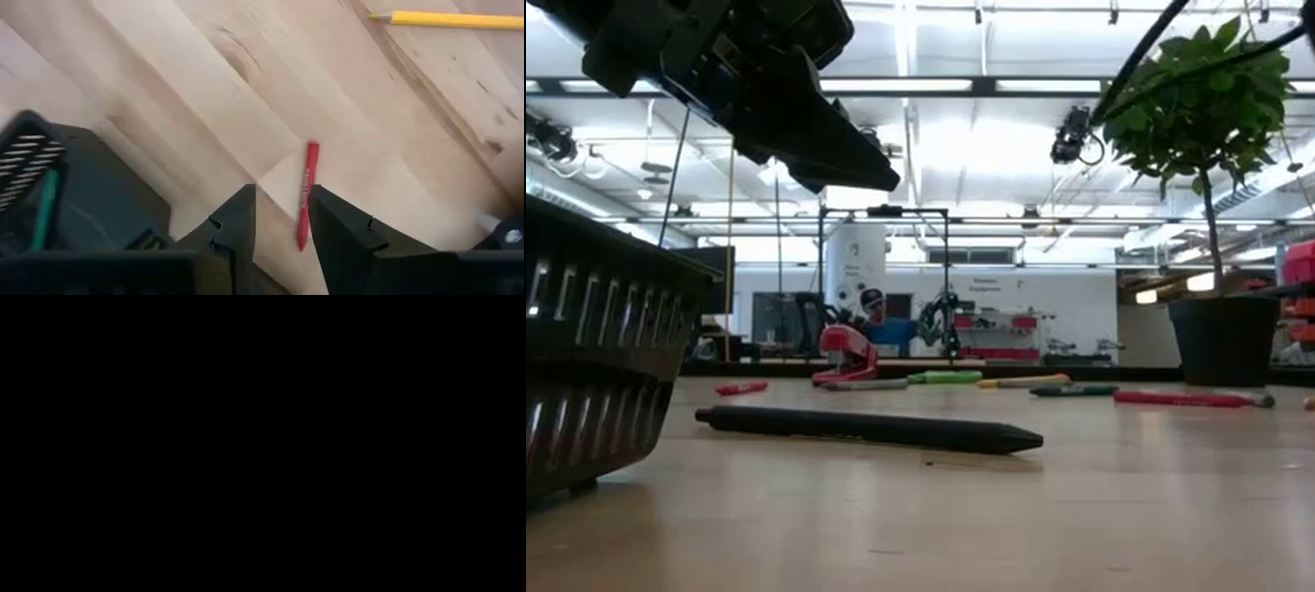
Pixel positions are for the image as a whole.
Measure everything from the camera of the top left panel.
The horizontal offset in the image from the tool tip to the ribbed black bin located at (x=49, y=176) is 0.165 m left.
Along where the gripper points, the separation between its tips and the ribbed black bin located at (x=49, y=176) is 0.078 m.
